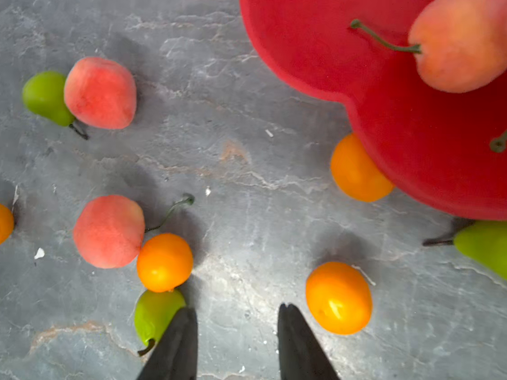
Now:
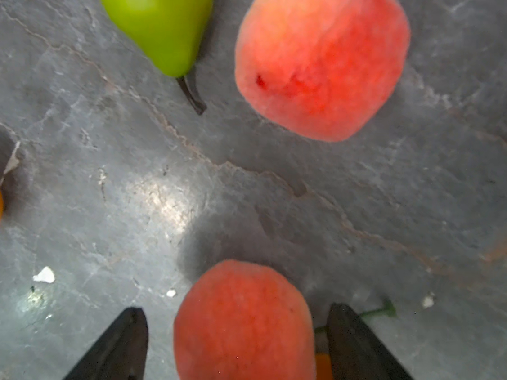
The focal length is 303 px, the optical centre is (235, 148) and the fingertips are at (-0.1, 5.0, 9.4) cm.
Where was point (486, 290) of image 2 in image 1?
[229, 174]
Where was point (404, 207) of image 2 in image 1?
[180, 148]
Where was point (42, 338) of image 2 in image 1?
[44, 293]
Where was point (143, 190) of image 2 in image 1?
[72, 187]
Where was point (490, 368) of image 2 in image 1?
[248, 216]
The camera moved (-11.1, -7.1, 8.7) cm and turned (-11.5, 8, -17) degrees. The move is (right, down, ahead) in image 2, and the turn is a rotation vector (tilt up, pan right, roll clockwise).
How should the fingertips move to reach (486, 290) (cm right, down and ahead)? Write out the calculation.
In image 1: (229, 174)
Lens distortion: small
Without the rotation = (229, 174) rotated by (11.5, -8, 17) degrees = (188, 104)
Shift in x = 188 − 486 = -298 px
Pixels from centre = 188 − 235 = -47 px
Depth = (focal length × move right − pixels from centre × move ahead) / shift = (303 × (-11.1) − (-47) × 8.7) / (-298) = (-3363.3 − (-408.9)) / (-298) = -2954.4 / (-298) = 9.9 cm
Right of the camera ≈ 8.2 cm
Down from the camera ≈ 4.4 cm
Offset = (right, down, depth) − fingertips = (8.2, 4.4, 9.9) − (-0.1, 5.0, 9.4) = (8.3, -0.6, 0.5) cm
Between the fingers? no
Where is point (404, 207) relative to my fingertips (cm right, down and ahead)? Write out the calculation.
In image 1: (180, 148)
Lens distortion: small
Without the rotation = (180, 148) rotated by (11.5, -8, 17) degrees = (145, 62)
Shift in x = 145 − 404 = -259 px
Pixels from centre = 145 − 235 = -90 px
Depth = (focal length × move right − pixels from centre × move ahead) / shift = (303 × (-11.1) − (-90) × 8.7) / (-259) = (-3363.3 − (-783)) / (-259) = -2580.3 / (-259) = 10.0 cm
Right of the camera = (x − centre x) × depth / focal length = (404 − 235) × 10.0 / 303 = 5.6 cm
Down from the camera = (y − centre y) × depth / focal length = (207 − 148) × 10.0 / 303 = 1.9 cm
Offset = (right, down, depth) − fingertips = (5.6, 1.9, 10.0) − (-0.1, 5.0, 9.4) = (5.7, -3.1, 0.6) cm
Between the fingers? no
